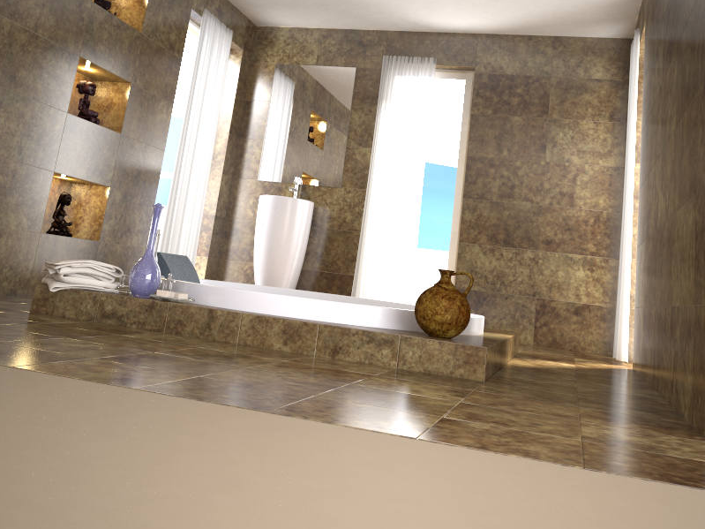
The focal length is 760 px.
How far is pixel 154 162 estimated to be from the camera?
219 inches

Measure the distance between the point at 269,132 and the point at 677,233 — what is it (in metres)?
4.43

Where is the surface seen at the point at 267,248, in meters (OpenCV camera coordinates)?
(-0.67, -0.13, 6.22)

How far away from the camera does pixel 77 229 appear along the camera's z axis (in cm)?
512

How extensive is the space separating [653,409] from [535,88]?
3.90 metres

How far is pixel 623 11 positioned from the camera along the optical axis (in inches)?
212

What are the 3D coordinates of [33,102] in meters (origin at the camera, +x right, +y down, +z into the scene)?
(-1.79, -0.90, 4.23)

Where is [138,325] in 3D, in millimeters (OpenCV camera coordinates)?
(-904, 244, 3377)

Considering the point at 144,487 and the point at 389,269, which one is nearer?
the point at 144,487

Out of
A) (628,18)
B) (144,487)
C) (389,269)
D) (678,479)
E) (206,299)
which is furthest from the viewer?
(389,269)

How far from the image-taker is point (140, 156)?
5.36 meters

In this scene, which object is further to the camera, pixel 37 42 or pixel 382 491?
pixel 37 42

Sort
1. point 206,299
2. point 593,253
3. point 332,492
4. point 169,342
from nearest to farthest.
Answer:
point 332,492 → point 169,342 → point 206,299 → point 593,253

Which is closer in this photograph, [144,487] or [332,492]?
[144,487]

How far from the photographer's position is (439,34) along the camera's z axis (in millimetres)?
6372

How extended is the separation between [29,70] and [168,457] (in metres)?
3.51

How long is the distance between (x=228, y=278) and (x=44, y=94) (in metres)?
2.76

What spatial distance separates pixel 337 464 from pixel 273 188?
5450mm

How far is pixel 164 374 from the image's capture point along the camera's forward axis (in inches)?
84.4

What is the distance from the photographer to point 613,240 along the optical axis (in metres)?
5.92

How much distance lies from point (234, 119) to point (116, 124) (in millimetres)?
1705

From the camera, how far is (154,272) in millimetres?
3433

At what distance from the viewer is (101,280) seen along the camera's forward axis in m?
3.58
